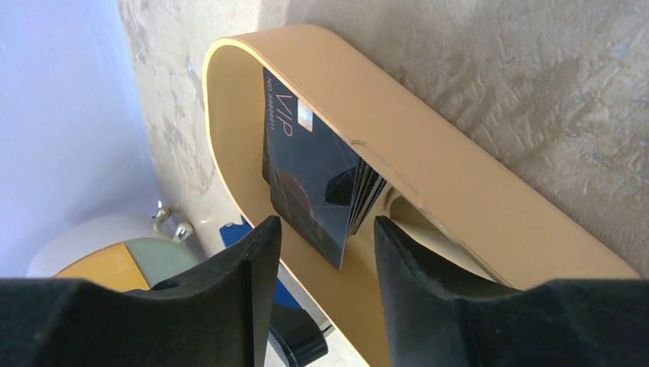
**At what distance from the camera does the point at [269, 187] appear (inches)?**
7.4 inches

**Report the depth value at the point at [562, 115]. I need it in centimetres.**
8.9 centimetres

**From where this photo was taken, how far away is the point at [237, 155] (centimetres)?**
17.8 centimetres

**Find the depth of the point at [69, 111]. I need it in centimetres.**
42.2 centimetres

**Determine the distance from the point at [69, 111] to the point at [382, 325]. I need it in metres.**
0.475 metres

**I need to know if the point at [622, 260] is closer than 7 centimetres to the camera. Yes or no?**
no

